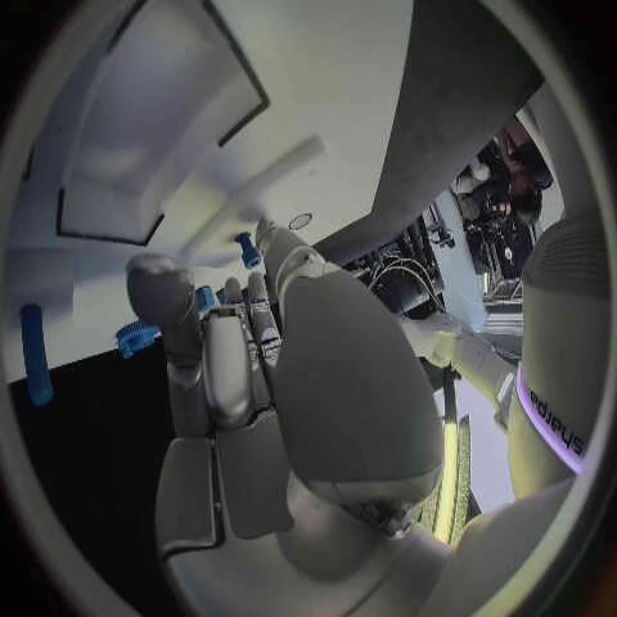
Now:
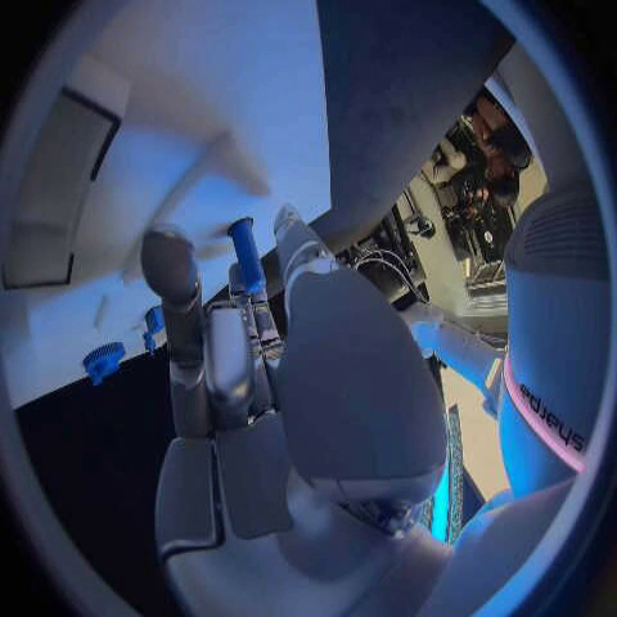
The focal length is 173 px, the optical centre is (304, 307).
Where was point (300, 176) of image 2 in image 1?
[356, 185]
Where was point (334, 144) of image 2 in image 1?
[388, 160]
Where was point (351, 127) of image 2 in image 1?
[403, 148]
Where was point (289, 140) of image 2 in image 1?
[359, 155]
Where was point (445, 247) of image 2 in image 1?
[465, 259]
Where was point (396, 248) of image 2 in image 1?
[419, 256]
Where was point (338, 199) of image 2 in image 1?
[377, 207]
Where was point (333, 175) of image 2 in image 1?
[379, 185]
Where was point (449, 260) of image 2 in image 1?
[468, 272]
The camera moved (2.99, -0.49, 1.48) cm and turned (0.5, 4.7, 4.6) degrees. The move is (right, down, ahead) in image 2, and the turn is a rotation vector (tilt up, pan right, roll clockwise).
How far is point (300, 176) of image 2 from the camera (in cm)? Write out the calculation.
Same point in image 1: (356, 185)
Lens distortion: too large to triangulate
Depth: about 11.7 cm
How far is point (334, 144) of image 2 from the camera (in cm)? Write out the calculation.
Same point in image 1: (388, 160)
Lens distortion: too large to triangulate
Depth: about 10.8 cm
